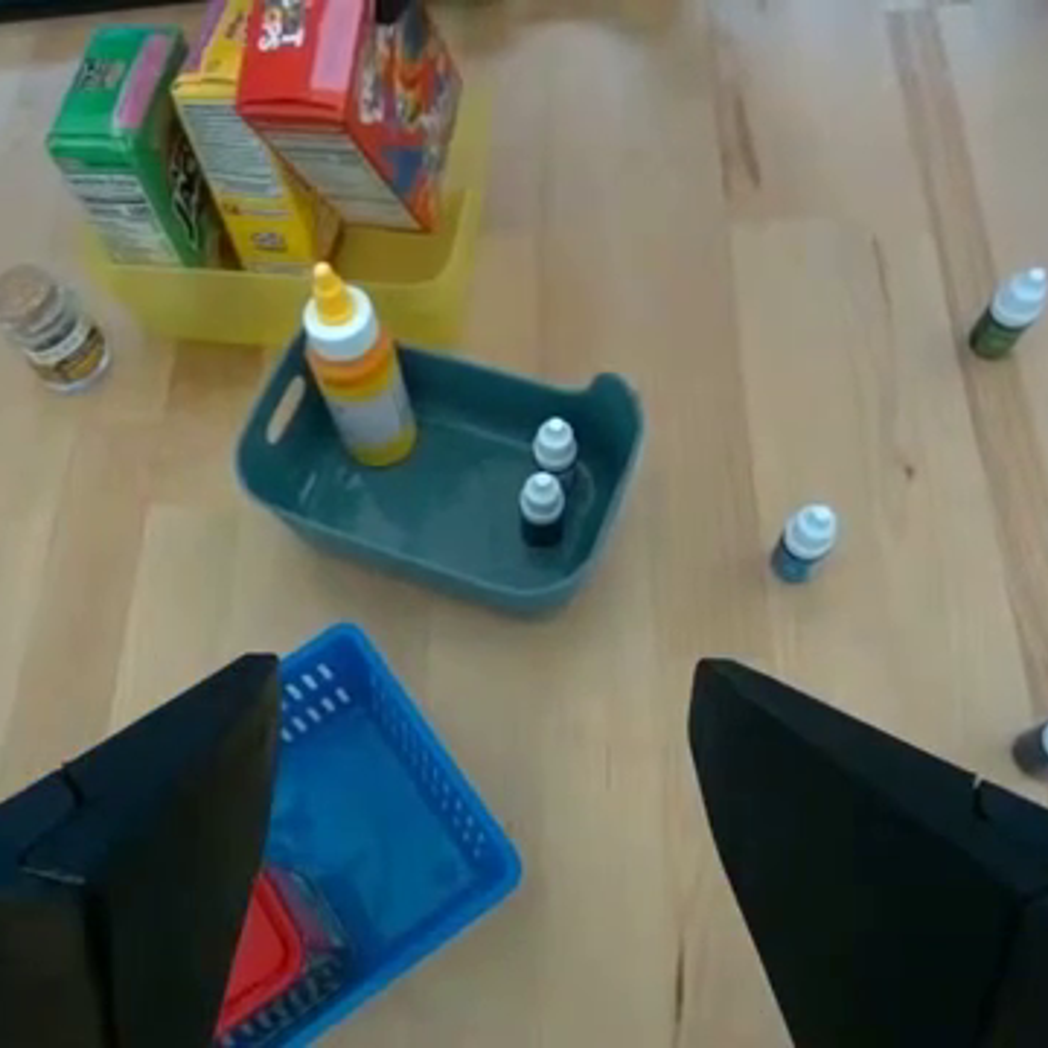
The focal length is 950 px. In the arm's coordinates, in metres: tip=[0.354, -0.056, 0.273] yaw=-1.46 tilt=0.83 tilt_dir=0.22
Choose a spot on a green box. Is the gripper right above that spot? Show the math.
Green box: at (123, 132)
Where the gripper would land: (521, 921)
Error right in the image ~ -0.142 m
Error up in the image ~ 0.294 m
Image right, in the arm's axes = (cos(yaw), sin(yaw)) = (cos(-1.46), sin(-1.46)) = (0.111, -0.994)
Image up, in the arm's axes = (-sin(yaw), cos(yaw)) = (0.994, 0.111)
Move = error right * image right + error up * image up = -0.142 * (0.111, -0.994) + 0.294 * (0.994, 0.111) = (0.276, 0.174) m
Target = tip + move = (0.354, -0.056) + (0.276, 0.174) = (0.630, 0.118) m
Distance to move = sqrt(0.276**2 + 0.174**2) = 0.326 m
Lined up (within 0.02 m)? 0.326 >= 0.02, so no
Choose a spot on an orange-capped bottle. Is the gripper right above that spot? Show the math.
Orange-capped bottle: at (350, 371)
Where the gripper would land: (521, 921)
Error right in the image ~ -0.054 m
Error up in the image ~ 0.197 m
Image right, in the arm's axes = (cos(yaw), sin(yaw)) = (cos(-1.46), sin(-1.46)) = (0.111, -0.994)
Image up, in the arm's axes = (-sin(yaw), cos(yaw)) = (0.994, 0.111)
Move = error right * image right + error up * image up = -0.054 * (0.111, -0.994) + 0.197 * (0.994, 0.111) = (0.190, 0.076) m
Target = tip + move = (0.354, -0.056) + (0.190, 0.076) = (0.544, 0.020) m
Distance to move = sqrt(0.190**2 + 0.076**2) = 0.205 m
Lined up (within 0.02 m)? 0.205 >= 0.02, so no
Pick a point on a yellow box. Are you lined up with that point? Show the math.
Yellow box: at (234, 161)
Where the gripper would land: (521, 921)
Error right in the image ~ -0.105 m
Error up in the image ~ 0.304 m
Image right, in the arm's axes = (cos(yaw), sin(yaw)) = (cos(-1.46), sin(-1.46)) = (0.111, -0.994)
Image up, in the arm's axes = (-sin(yaw), cos(yaw)) = (0.994, 0.111)
Move = error right * image right + error up * image up = -0.105 * (0.111, -0.994) + 0.304 * (0.994, 0.111) = (0.291, 0.138) m
Target = tip + move = (0.354, -0.056) + (0.291, 0.138) = (0.645, 0.082) m
Distance to move = sqrt(0.291**2 + 0.138**2) = 0.322 m
Lined up (within 0.02 m)? 0.322 >= 0.02, so no
